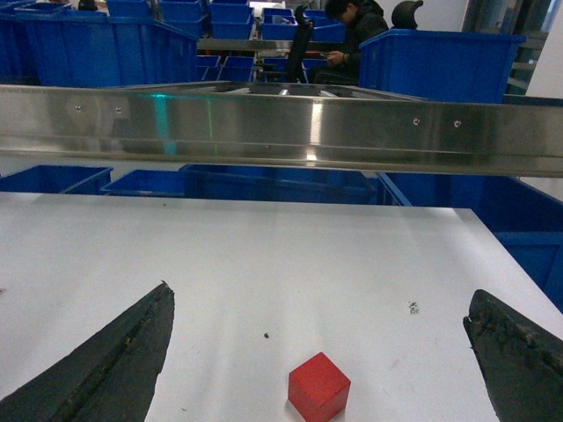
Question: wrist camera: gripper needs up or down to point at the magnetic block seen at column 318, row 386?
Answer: Down.

